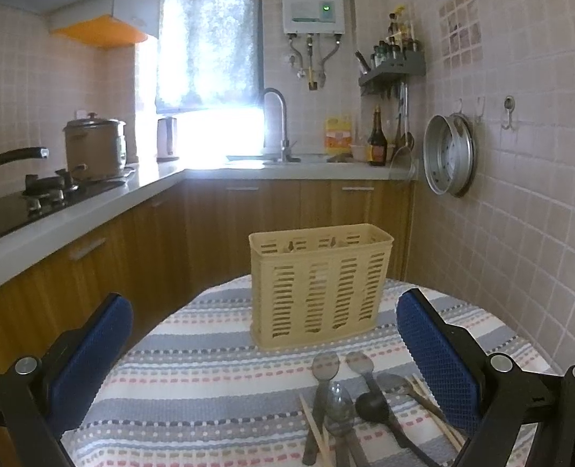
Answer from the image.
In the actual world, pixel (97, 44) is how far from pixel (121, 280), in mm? I get 1336 mm.
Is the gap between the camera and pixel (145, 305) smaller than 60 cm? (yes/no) No
